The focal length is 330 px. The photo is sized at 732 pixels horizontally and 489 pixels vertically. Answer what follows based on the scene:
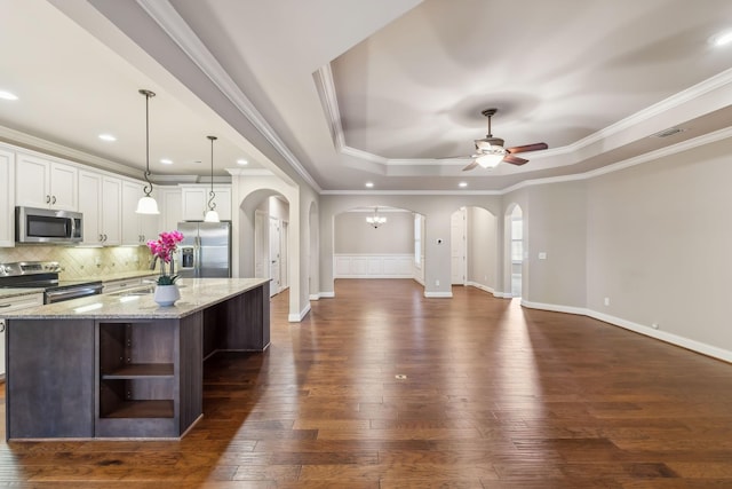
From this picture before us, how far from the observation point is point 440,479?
1.91 meters

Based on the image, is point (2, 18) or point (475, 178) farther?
point (475, 178)

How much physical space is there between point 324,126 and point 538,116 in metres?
2.65

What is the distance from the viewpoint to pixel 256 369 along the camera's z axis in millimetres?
3559

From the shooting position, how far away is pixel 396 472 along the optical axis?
1.96 meters

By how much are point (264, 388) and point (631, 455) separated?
9.30 feet

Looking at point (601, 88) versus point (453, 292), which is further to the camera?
point (453, 292)

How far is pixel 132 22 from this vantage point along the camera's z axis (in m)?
1.65

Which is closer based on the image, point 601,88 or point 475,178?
point 601,88

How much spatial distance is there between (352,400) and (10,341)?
247cm

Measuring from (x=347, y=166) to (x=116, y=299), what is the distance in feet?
11.9

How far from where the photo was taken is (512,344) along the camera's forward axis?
173 inches

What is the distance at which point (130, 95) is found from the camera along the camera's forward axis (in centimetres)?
308

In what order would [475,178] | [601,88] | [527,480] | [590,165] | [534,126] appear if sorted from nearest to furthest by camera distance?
[527,480], [601,88], [534,126], [590,165], [475,178]

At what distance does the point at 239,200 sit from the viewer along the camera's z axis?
19.1 ft

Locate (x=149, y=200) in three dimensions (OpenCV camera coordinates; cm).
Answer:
(-226, -45, 343)

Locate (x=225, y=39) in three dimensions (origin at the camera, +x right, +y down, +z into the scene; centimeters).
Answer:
(-88, -129, 206)

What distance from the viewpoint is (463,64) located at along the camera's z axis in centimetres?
289

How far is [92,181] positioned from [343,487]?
17.6 ft

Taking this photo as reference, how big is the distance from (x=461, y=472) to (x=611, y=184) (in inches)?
215

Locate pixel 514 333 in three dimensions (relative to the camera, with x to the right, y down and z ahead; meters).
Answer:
(2.19, 1.32, 4.87)

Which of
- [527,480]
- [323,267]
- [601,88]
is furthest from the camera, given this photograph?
[323,267]

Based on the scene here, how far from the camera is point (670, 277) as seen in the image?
441cm
